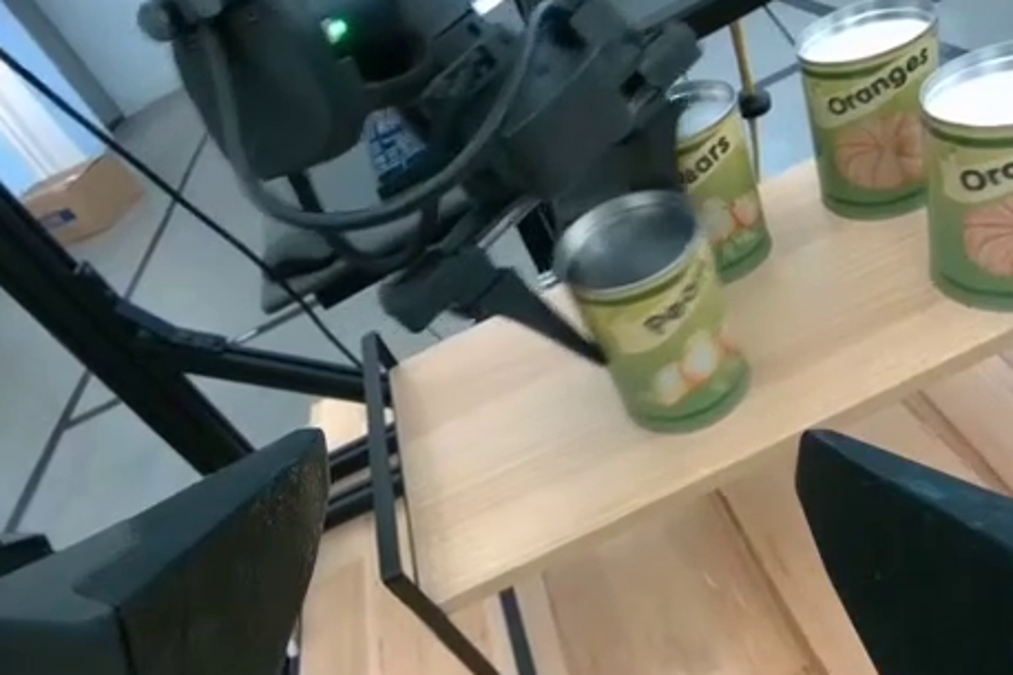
Operator: Measure longest side of the green-labelled can. Report lengths in m. Use a full sentence.
Robot: End to end, the green-labelled can spans about 0.119 metres.
Operator: In this image, is the green-labelled can narrower than 0.05 metres?
Robot: no
